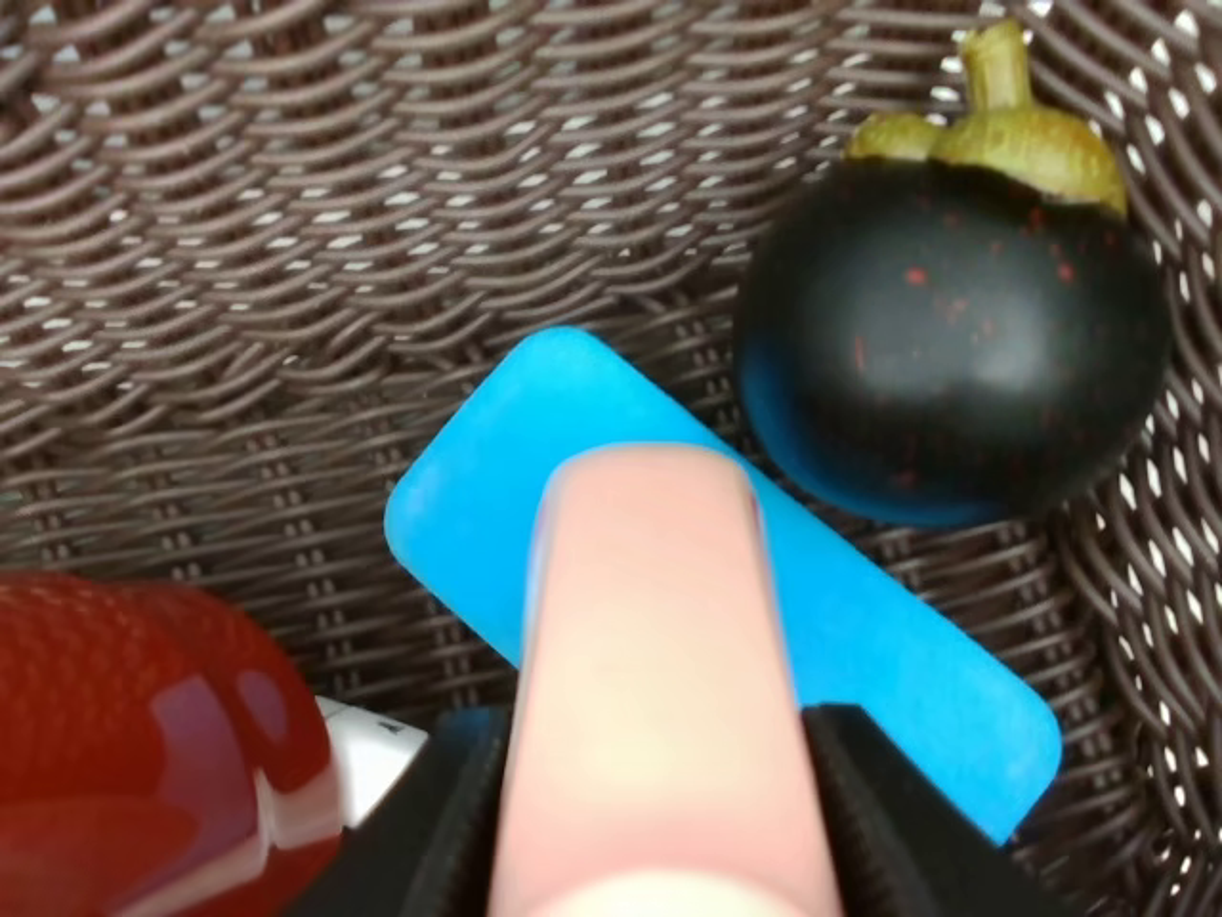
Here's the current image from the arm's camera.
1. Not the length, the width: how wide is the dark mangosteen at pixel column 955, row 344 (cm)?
6.3
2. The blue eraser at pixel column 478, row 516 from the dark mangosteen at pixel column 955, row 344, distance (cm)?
8.3
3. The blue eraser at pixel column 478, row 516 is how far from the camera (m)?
0.196
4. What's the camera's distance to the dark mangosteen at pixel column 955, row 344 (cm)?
15.4
